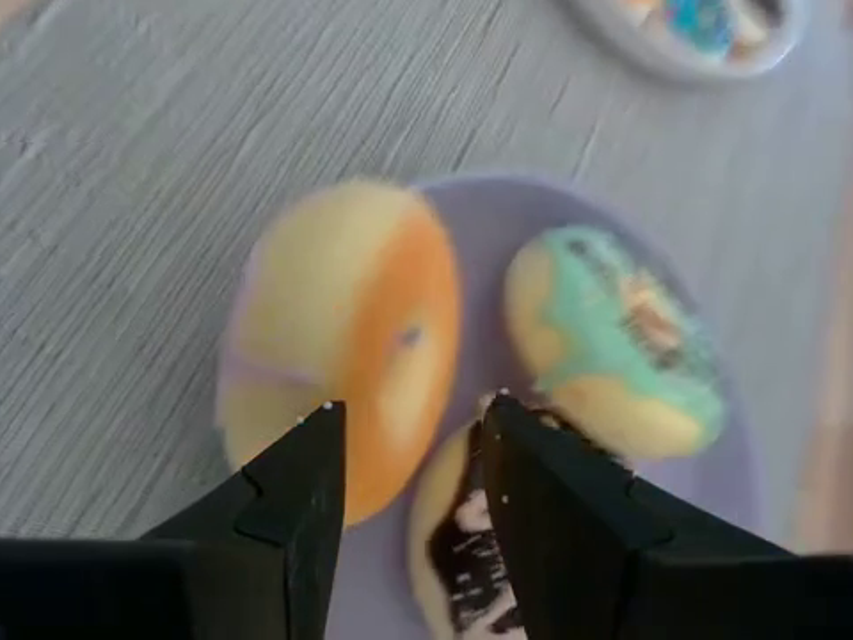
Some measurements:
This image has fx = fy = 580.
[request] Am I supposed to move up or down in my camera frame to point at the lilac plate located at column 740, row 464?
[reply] down
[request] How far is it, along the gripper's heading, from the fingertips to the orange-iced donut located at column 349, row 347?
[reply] about 0.7 in
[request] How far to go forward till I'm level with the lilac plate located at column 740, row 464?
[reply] about 5.2 in
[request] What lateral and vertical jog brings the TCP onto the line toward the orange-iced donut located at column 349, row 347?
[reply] 0.4 in left; 0.4 in up
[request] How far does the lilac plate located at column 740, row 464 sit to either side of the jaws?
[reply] 6.8 in right
